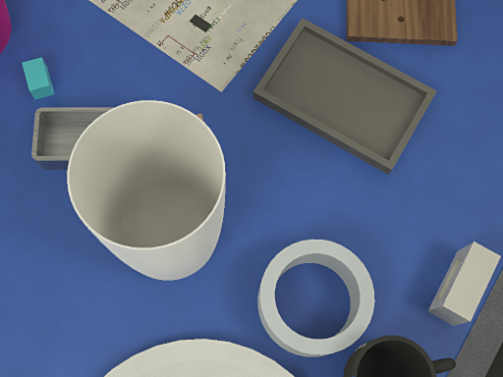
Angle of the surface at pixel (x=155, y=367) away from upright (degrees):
78 deg
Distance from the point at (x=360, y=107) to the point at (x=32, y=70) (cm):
33.5 cm
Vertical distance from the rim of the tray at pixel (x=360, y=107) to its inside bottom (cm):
0.9 cm
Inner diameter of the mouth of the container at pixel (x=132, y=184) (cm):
10.8 cm
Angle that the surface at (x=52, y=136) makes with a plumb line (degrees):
90 deg
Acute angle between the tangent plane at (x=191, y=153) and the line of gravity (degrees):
2 deg
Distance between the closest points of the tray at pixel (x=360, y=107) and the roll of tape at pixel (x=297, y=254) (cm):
10.2 cm
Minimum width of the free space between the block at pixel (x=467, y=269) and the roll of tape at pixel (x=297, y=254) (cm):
6.1 cm
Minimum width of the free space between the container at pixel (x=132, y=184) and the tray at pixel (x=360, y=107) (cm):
11.6 cm
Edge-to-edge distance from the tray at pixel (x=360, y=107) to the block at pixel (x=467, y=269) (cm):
10.1 cm
